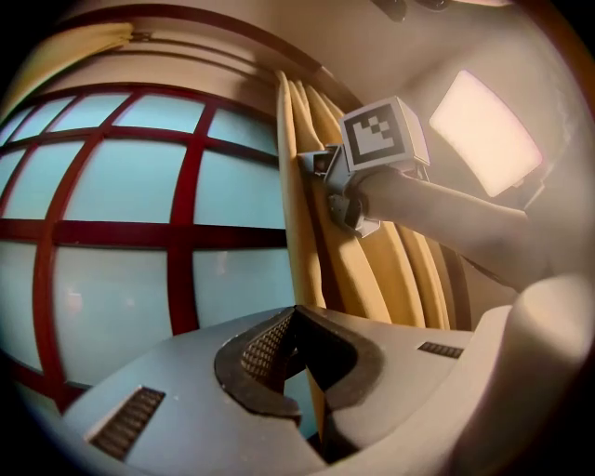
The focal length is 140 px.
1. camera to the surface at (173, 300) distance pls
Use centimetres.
It's about 15.3 centimetres away.
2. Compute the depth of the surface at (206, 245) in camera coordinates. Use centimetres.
Close to 21.2 centimetres.
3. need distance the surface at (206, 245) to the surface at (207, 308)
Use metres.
Looks like 0.100 metres.
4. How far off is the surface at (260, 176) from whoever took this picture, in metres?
Estimated at 0.340 metres.
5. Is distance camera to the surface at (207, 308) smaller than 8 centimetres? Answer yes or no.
no
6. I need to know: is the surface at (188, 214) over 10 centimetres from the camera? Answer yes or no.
yes
